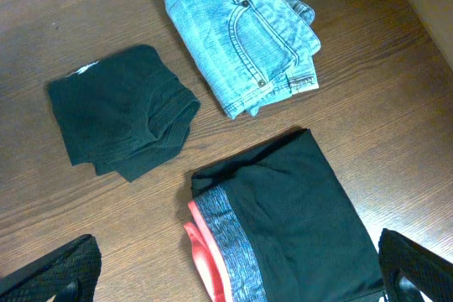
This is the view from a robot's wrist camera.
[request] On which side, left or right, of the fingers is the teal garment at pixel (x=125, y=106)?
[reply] For the teal garment at pixel (x=125, y=106), it's left.
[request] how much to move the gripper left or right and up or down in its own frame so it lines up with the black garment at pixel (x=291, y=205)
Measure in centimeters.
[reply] Shift 7.7 cm to the right and 13.1 cm down.
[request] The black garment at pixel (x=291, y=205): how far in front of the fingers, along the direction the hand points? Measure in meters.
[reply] About 0.207 m.
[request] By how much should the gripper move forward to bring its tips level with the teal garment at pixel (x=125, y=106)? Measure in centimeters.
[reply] That'd be 25.7 cm.
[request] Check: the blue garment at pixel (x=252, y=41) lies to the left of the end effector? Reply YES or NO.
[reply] NO
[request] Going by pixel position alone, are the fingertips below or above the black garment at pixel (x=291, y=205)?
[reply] The fingertips appear below the black garment at pixel (x=291, y=205) in the picture.
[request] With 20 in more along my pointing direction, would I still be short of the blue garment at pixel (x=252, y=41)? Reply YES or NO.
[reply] NO
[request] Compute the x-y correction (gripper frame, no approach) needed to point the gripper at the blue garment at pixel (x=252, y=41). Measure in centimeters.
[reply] In the tool frame, pointing the fingers straight at the blue garment at pixel (x=252, y=41) calls for a shift of 2.9 cm to the right and 5.3 cm up.
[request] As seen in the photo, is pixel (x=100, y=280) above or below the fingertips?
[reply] Pixel (x=100, y=280) appears below the fingertips in the photo.
